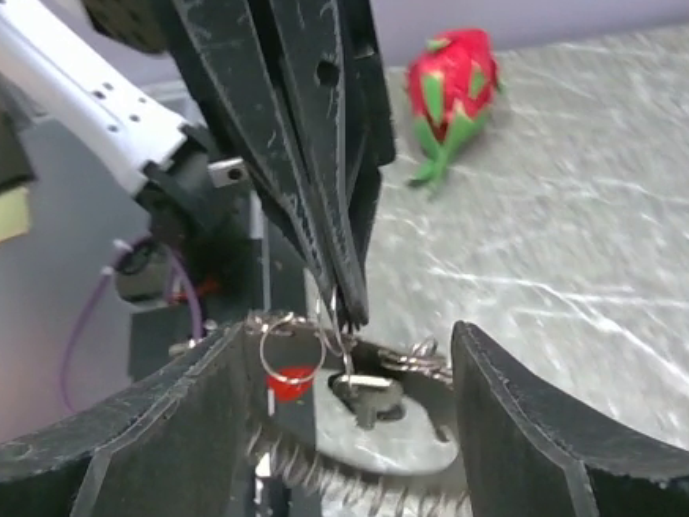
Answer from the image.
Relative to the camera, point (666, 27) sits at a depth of 753mm.
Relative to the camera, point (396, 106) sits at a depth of 726mm.
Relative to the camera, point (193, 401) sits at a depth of 104mm.
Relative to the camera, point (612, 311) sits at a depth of 539mm.
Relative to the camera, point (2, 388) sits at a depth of 567mm.
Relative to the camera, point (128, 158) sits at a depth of 484mm.
